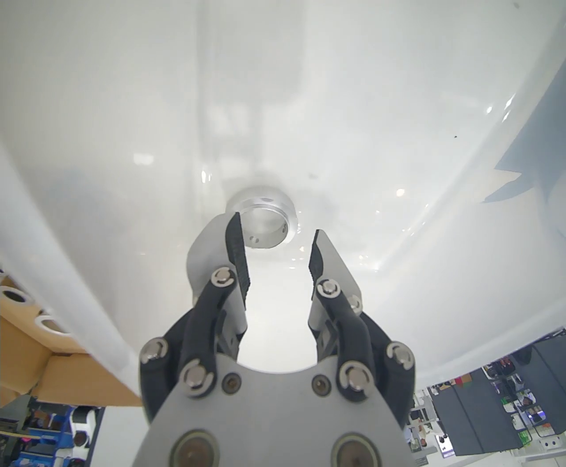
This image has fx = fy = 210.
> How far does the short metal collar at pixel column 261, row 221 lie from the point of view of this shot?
Around 150 mm.
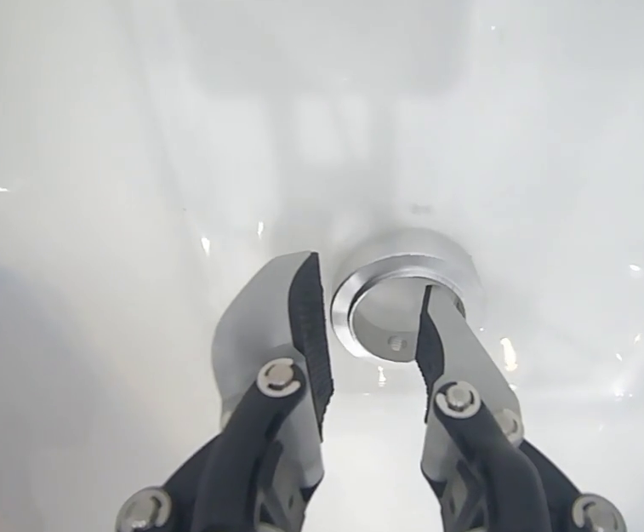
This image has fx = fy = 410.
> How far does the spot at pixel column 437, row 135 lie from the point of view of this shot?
Around 107 mm.
